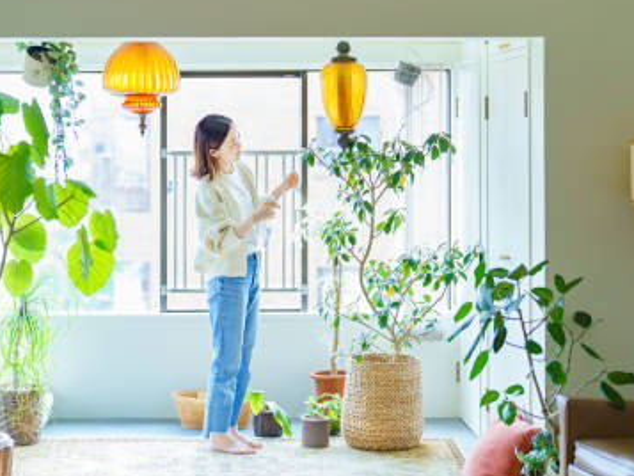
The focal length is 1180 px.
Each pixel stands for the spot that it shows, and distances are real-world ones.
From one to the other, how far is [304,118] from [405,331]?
1467mm

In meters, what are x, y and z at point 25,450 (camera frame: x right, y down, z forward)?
(-1.43, 1.04, 5.68)

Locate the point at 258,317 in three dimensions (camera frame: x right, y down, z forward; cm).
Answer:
(-30, 40, 596)

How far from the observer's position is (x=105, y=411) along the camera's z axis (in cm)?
646

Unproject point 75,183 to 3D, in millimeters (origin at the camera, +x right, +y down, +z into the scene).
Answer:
(-947, -213, 4573)

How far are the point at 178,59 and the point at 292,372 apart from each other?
1.83 metres

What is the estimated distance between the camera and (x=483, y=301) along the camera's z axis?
175 inches

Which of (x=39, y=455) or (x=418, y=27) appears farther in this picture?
(x=39, y=455)

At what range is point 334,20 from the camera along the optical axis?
4610 mm

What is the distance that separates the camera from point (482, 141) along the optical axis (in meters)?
5.76

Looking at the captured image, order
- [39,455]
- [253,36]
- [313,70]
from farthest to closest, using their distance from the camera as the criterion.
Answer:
[313,70]
[39,455]
[253,36]

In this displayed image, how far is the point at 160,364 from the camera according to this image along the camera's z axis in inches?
256

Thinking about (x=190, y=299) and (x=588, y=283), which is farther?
(x=190, y=299)

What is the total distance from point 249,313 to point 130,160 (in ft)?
6.09

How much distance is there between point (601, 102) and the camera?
15.4 ft

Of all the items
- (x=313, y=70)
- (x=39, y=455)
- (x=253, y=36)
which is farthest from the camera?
(x=313, y=70)

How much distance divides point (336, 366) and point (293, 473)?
114 centimetres

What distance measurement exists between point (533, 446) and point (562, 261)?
0.74m

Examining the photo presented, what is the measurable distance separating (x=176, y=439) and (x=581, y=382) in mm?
2168

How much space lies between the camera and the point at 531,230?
16.1 feet

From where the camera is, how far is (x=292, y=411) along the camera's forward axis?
6.50m

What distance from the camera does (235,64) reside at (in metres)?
6.37

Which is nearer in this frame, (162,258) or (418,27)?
(418,27)
